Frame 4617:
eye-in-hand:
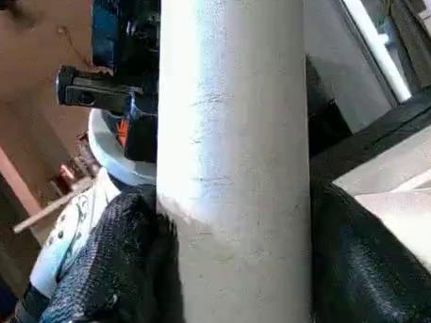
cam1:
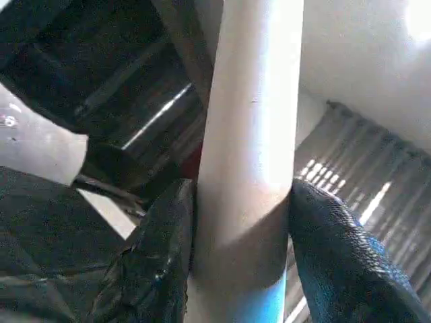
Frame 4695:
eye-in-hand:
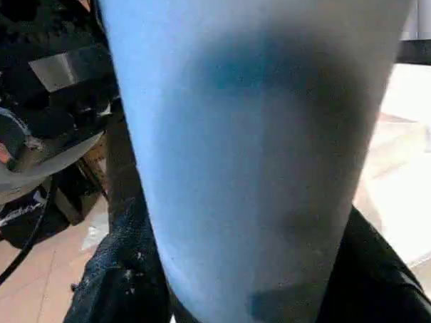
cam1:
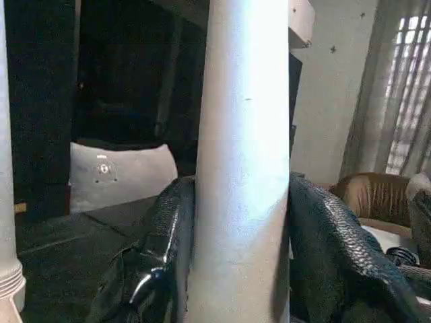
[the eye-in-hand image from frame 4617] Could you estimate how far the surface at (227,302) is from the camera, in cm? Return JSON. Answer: {"estimate_cm": 7.9}
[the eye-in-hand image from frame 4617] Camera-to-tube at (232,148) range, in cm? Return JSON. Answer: {"estimate_cm": 8.6}
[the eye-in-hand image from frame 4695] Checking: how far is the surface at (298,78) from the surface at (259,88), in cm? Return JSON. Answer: {"estimate_cm": 0.6}
